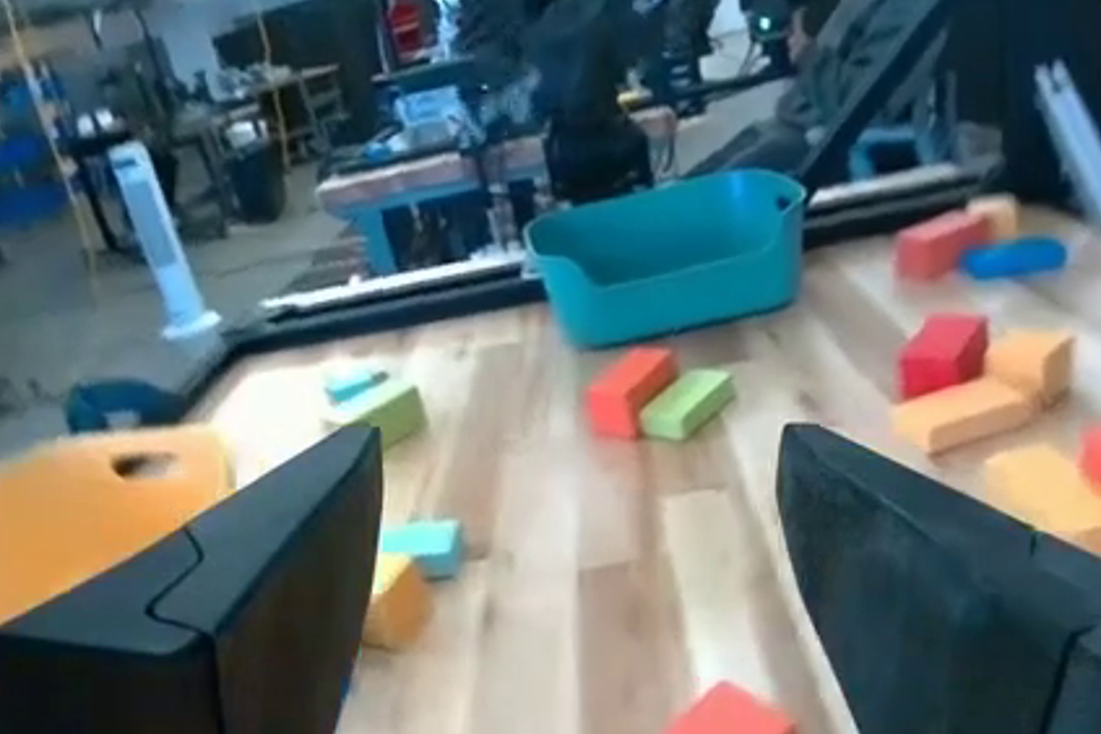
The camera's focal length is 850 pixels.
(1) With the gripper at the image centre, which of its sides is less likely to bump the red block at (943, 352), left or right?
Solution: Left.
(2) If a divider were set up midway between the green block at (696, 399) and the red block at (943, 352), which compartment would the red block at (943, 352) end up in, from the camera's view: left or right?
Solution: Right.
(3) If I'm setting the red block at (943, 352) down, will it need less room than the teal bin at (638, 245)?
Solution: Yes.
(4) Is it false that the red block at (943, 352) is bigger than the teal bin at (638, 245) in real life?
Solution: Yes.
